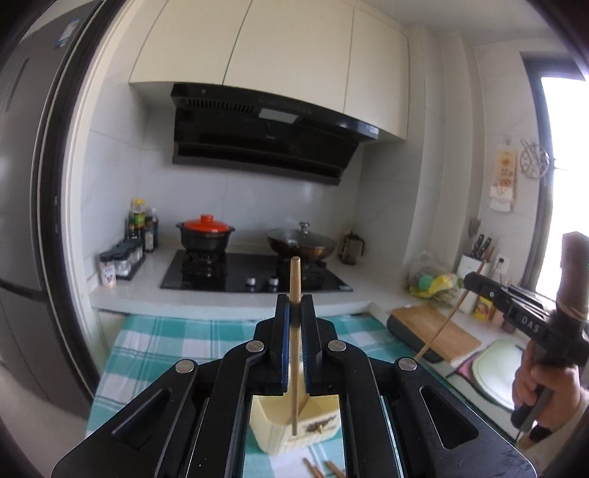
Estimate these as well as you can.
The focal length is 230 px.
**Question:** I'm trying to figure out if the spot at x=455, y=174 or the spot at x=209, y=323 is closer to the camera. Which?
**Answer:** the spot at x=209, y=323

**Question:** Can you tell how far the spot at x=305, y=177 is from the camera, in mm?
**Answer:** 1152 millimetres

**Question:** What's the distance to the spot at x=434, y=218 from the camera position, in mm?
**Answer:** 983 millimetres

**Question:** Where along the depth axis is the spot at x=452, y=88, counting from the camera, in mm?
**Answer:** 771 millimetres

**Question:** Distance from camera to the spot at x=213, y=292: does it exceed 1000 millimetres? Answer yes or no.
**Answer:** no

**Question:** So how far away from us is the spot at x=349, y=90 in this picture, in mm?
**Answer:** 798 millimetres

